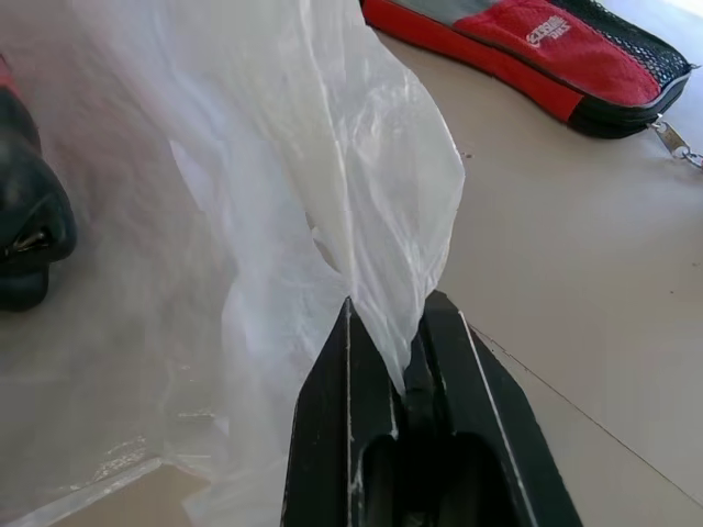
[request] Depth reading at the surface at x=19, y=333 in metres?
[reply] roughly 0.140 meters
[request] Estimate the camera's range to the surface at x=431, y=281. Report lengths in metres.
[reply] roughly 0.073 meters
[request] Find the depth of the surface at x=438, y=54. Report lengths in metres.
[reply] roughly 0.273 meters
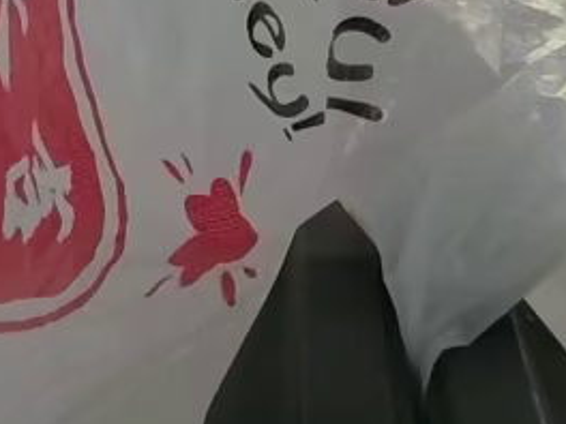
[request] Depth reading at the surface at x=179, y=24 in metres?
[reply] roughly 0.126 meters
[request] Estimate the camera's range to the surface at x=421, y=232. Report lengths in metres.
[reply] roughly 0.071 meters
[request] Find the depth of the surface at x=206, y=103. Report lengths in metres.
[reply] roughly 0.120 meters
